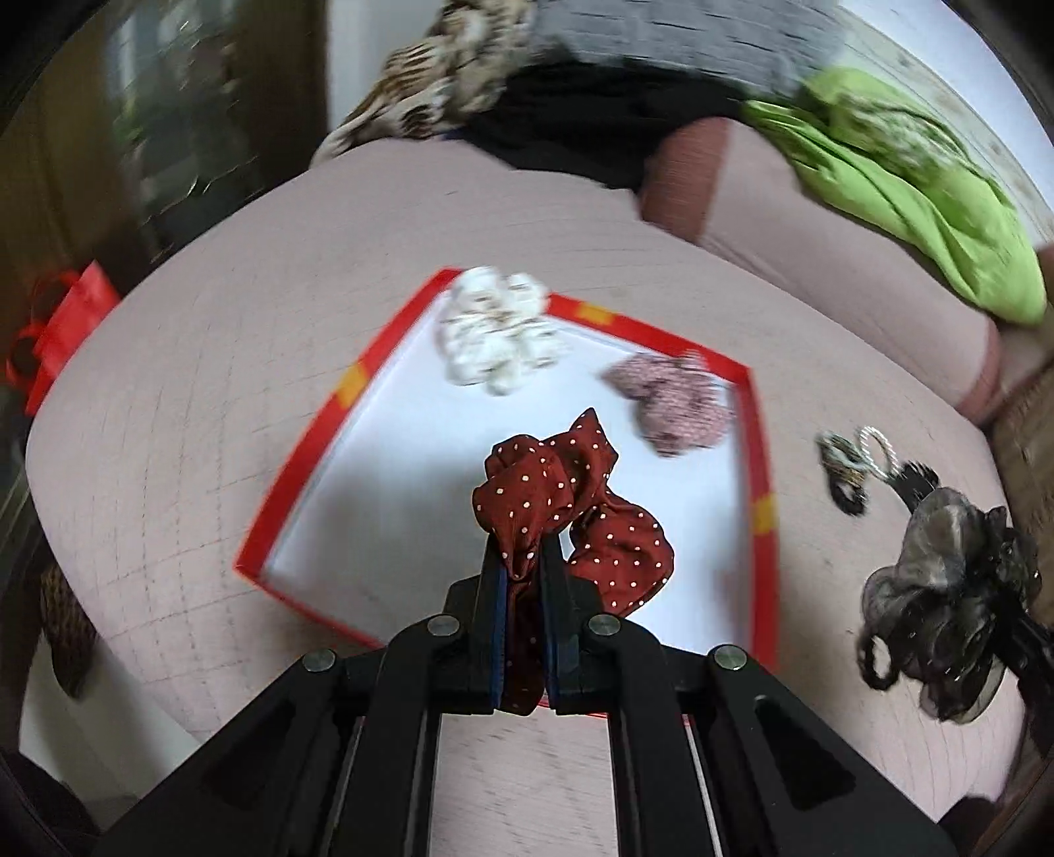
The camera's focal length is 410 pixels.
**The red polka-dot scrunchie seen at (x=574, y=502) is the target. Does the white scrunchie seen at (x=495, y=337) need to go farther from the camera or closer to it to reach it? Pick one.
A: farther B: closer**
B

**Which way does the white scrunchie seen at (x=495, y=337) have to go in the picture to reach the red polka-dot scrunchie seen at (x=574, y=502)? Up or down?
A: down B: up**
A

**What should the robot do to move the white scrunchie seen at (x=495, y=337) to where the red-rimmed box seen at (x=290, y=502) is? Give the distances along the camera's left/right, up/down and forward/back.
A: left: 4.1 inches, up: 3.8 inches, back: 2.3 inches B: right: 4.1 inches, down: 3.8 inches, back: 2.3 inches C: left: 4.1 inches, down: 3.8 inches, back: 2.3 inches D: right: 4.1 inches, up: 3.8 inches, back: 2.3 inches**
C

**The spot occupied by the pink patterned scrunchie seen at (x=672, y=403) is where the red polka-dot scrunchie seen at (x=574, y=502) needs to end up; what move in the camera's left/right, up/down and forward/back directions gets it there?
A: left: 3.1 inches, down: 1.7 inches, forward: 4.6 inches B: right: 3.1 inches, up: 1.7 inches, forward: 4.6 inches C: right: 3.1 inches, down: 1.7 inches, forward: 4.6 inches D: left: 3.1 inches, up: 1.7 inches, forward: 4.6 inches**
B

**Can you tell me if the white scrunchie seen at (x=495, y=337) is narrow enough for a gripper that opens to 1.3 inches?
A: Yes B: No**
B

